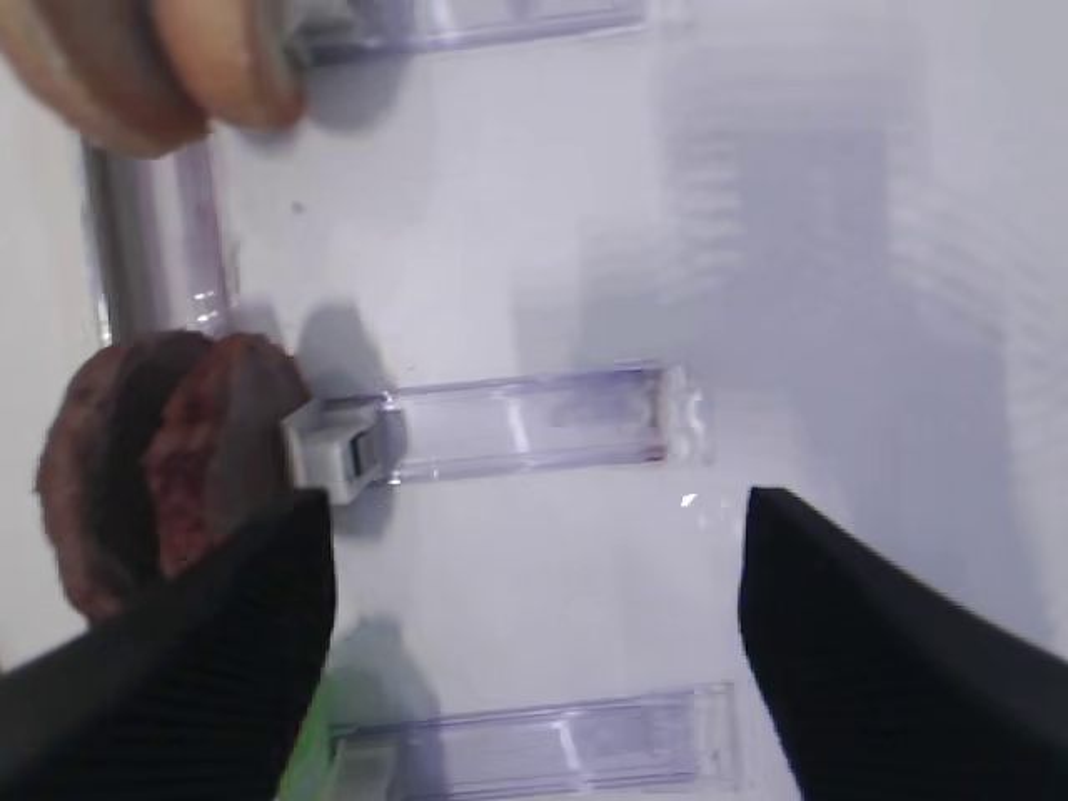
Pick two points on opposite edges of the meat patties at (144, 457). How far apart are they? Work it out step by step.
Physical span ≈ 8.1 cm
Opposite edges: (44, 525), (291, 360)
Apparent span = √((291 - 44)² + (525 - 360)²) = 297 px
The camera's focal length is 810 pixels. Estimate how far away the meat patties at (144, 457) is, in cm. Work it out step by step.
Depth = focal length · physical span / apparent span = 810 · 8.1 / 297 = 22.1 cm
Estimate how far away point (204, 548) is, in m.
0.206
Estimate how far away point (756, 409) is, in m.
0.288
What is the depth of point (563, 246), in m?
0.281
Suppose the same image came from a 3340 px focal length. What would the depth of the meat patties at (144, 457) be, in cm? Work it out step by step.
Depth = focal length · physical span / apparent span = 3340 · 8.1 / 297 = 91.1 cm
